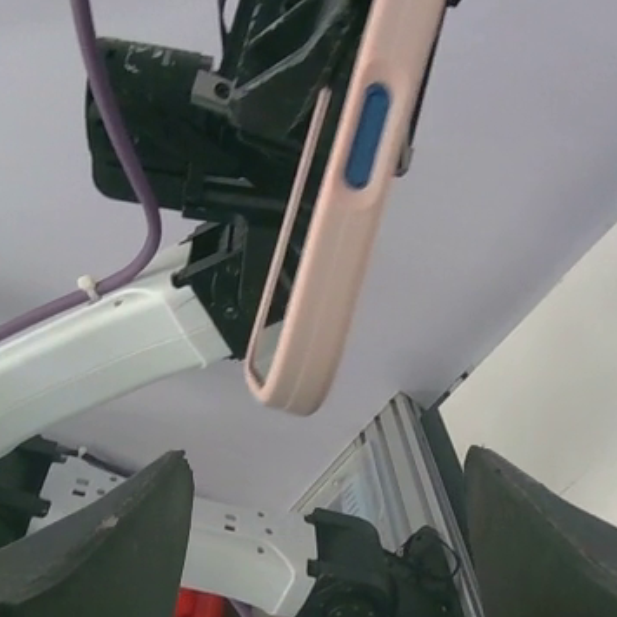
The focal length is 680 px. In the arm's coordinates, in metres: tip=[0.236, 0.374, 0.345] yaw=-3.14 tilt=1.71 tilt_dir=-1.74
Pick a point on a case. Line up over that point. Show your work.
Case: pixel (341, 185)
Where the gripper would land: right of the picture
Gap right in the picture: about 0.047 m, ignoring height (the point only appears left of the landing spot because of the viewpoint)
Gap up in the picture: about 0.012 m
Picture right, in the arm's axes = (cos(yaw), sin(yaw)) = (cos(-3.14), sin(-3.14)) = (-1.000, -0.002)
Picture up, in the arm's axes = (-sin(yaw), cos(yaw)) = (0.002, -1.000)
Move = gap right * picture right + gap up * picture up = 0.047 * (-1.000, -0.002) + 0.012 * (0.002, -1.000) = (-0.047, -0.012) m
Target = tip + move = (0.236, 0.374) + (-0.047, -0.012) = (0.189, 0.362) m
Length of the move = sqrt((-0.047)^2 + (-0.012)^2) = 0.049 m
Already lined up (within 0.02 m)? 0.049 >= 0.02, so no
